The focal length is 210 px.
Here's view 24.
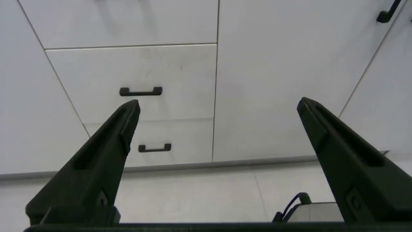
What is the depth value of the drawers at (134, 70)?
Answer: roughly 49.2 centimetres
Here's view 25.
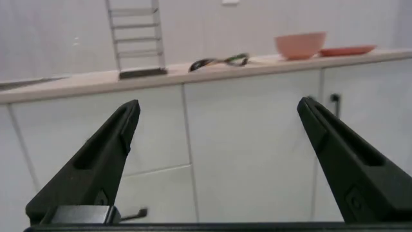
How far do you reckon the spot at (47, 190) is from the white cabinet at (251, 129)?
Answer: roughly 55.1 centimetres
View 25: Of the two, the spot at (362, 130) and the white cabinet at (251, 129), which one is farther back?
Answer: the spot at (362, 130)
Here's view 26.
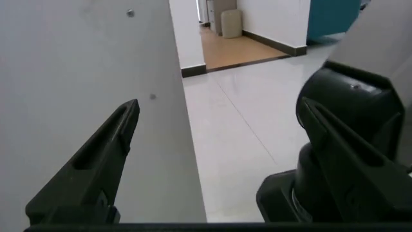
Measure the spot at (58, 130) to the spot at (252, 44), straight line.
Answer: roughly 216.4 centimetres
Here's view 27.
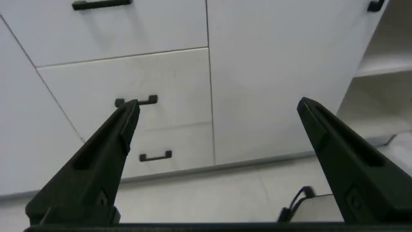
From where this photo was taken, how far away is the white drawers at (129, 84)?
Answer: roughly 49.3 centimetres
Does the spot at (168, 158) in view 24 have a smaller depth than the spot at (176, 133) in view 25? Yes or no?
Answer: no
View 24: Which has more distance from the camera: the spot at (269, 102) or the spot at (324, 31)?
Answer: the spot at (269, 102)
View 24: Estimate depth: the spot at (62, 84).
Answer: roughly 50.4 centimetres
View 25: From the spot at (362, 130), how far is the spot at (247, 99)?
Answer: roughly 43.1 centimetres
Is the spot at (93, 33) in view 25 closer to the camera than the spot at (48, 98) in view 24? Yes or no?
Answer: no
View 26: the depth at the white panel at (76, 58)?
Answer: roughly 31.0 centimetres
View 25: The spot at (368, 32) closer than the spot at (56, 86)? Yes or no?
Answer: no
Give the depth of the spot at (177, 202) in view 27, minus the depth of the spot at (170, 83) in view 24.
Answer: 23.0 centimetres
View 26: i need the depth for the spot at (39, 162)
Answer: roughly 34.9 centimetres
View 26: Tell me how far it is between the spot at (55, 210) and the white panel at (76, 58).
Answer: roughly 30.9 centimetres
